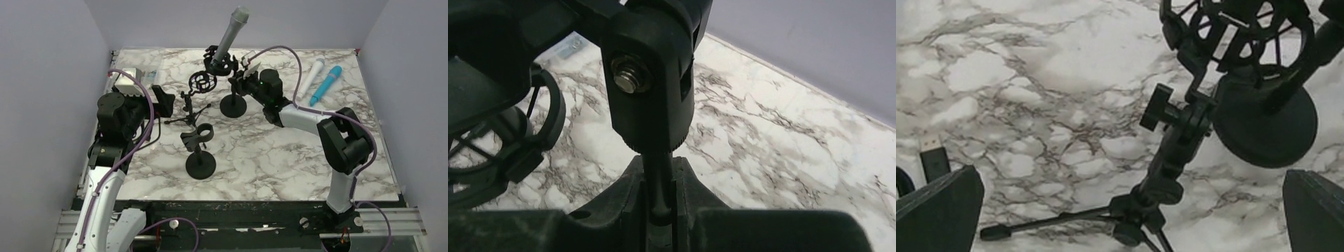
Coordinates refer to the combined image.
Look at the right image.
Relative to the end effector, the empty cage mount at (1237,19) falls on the right.
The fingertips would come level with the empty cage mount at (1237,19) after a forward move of 17.6 centimeters.
